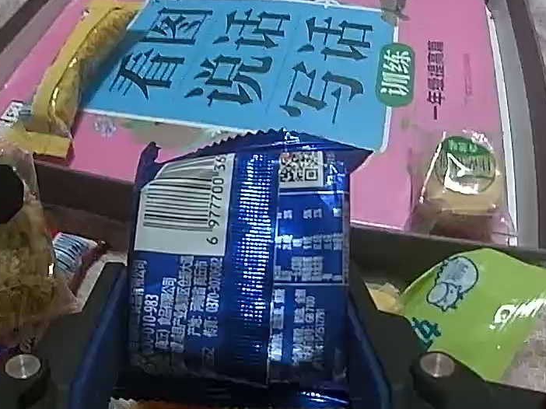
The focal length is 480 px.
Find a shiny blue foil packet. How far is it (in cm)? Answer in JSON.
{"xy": [239, 250], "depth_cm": 10.4}
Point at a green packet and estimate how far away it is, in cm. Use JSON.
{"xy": [477, 306], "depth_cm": 11.5}
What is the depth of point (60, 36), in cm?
30.0
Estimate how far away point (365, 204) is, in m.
0.191
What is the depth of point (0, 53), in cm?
27.0
